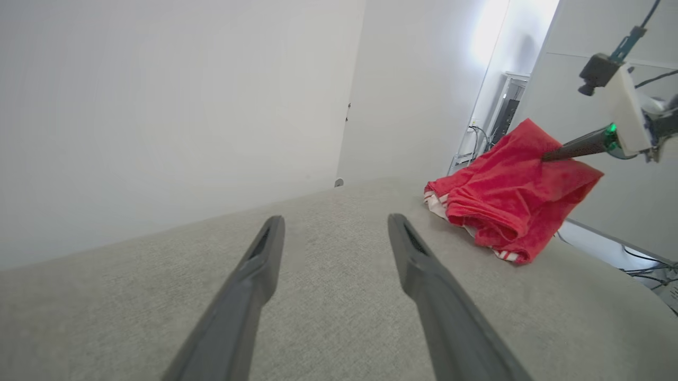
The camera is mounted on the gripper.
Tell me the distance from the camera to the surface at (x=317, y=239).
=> I'd say 29.5 centimeters.
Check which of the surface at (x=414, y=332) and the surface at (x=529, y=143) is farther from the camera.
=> The surface at (x=529, y=143) is deeper.
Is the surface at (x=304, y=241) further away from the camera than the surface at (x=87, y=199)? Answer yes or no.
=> No.
